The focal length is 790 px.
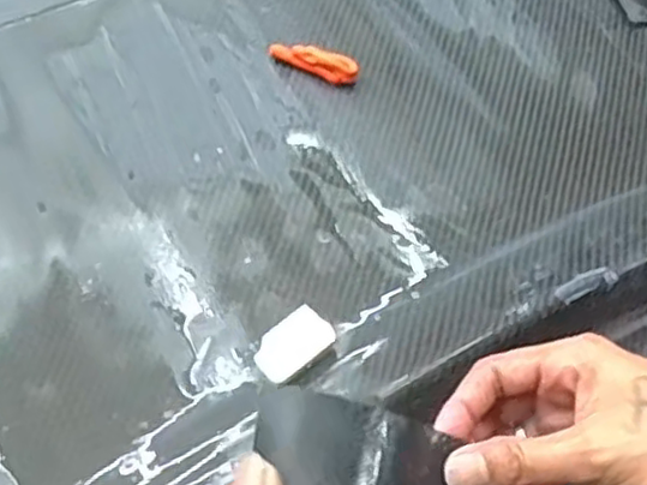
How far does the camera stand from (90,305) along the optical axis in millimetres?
497

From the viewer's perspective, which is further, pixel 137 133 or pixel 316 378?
pixel 137 133

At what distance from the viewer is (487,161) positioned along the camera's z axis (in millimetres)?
563

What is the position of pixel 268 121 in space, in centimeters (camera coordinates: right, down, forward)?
(-3.9, -8.5, 56.3)

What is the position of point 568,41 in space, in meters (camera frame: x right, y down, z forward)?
(0.193, -0.158, 0.618)

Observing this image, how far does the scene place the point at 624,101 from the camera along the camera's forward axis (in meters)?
0.597

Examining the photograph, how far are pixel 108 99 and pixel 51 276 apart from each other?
140 mm

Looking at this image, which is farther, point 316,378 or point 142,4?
point 142,4

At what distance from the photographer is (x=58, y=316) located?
493 millimetres

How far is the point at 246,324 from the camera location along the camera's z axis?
0.494 meters

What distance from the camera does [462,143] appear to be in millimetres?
570

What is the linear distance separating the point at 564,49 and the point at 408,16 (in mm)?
125

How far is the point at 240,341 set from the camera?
48.9 cm

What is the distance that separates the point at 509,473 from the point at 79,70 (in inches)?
16.47

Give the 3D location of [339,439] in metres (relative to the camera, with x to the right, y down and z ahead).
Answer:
(0.006, 0.079, 0.316)

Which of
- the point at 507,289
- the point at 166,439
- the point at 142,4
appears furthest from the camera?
the point at 142,4

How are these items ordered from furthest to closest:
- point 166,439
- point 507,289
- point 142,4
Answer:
point 142,4 → point 507,289 → point 166,439

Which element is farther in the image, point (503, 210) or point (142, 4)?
point (142, 4)

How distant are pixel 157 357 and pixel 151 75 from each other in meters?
0.215

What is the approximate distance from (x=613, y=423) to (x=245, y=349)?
238mm

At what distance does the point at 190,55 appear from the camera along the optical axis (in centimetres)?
58.8

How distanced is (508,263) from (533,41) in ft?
0.663

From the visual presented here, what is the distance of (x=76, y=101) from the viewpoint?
0.566 m
